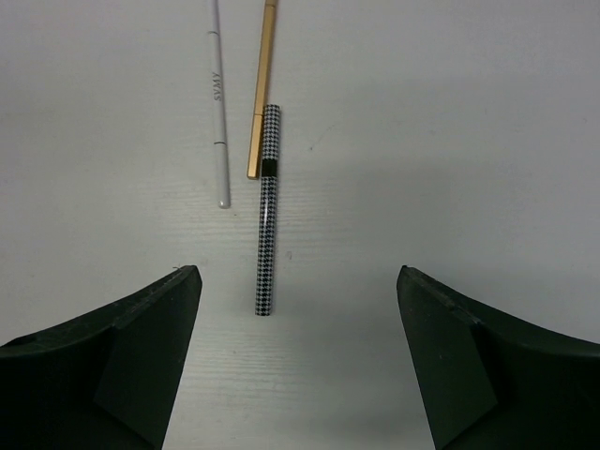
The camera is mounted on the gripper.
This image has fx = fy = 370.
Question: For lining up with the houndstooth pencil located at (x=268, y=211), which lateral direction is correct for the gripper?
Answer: Left.

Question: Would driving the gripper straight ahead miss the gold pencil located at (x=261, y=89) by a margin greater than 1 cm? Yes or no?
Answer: Yes.

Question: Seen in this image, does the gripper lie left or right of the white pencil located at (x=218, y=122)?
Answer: Right.

